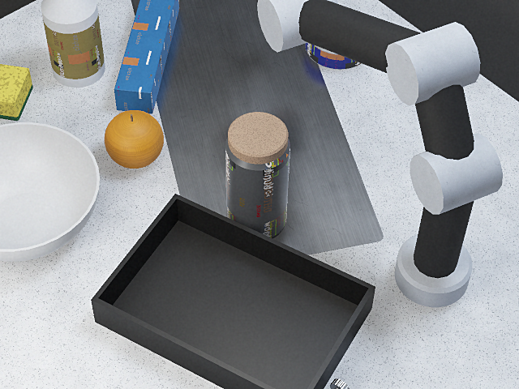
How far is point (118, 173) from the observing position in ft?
4.337

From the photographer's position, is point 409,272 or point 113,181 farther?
point 113,181

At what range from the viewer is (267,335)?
118.3 centimetres

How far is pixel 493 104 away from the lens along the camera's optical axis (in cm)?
139.9

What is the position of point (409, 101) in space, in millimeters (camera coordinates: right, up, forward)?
(141, 87, 1058)

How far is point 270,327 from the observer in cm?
119.0

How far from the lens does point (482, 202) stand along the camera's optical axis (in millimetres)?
1303

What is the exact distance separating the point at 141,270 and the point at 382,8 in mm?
521

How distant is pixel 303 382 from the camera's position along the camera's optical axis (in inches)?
45.24

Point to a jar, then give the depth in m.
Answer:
(258, 173), 1.159 m

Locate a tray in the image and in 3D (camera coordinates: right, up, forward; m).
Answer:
[232, 302], at (-0.029, -0.116, 1.209)

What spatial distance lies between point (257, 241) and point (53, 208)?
243 millimetres

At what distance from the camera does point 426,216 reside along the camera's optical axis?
113.5 cm

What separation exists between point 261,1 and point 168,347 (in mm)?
369

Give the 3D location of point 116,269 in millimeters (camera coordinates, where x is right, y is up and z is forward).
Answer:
(-151, -79, 1185)

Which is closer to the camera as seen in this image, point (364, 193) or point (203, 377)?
point (203, 377)

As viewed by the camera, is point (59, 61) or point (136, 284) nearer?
point (136, 284)

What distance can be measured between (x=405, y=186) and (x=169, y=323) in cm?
32.8

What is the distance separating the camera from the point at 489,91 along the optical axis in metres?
1.414
